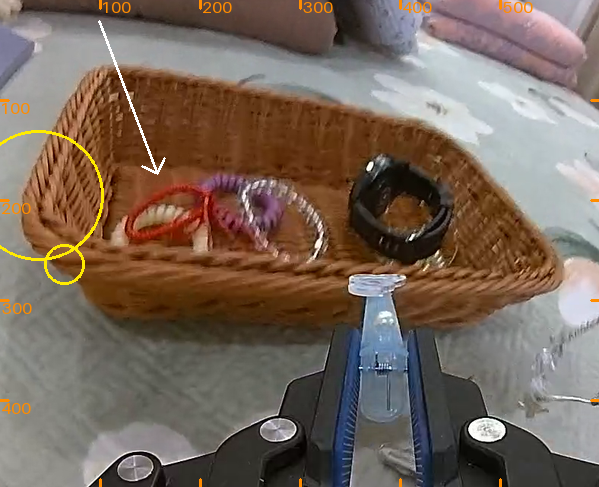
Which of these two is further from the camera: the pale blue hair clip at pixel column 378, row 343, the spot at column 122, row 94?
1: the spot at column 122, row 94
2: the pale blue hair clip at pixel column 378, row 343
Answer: 1
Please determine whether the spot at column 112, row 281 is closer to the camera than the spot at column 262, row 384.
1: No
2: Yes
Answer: 2
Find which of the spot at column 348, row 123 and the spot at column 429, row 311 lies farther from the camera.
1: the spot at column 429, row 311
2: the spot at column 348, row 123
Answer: 2
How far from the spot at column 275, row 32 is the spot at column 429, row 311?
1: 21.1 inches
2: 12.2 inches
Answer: 1
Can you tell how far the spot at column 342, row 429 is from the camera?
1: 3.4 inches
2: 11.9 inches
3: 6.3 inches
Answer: 1
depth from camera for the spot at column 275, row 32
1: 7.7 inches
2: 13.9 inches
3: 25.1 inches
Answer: 3
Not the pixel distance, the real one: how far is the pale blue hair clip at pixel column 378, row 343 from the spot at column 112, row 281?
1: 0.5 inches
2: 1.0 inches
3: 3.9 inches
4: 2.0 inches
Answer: 3
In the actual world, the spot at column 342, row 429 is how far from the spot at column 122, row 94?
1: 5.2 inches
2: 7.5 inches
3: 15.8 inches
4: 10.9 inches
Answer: 4
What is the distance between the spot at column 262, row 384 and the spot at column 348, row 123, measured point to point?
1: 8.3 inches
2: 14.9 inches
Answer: 1
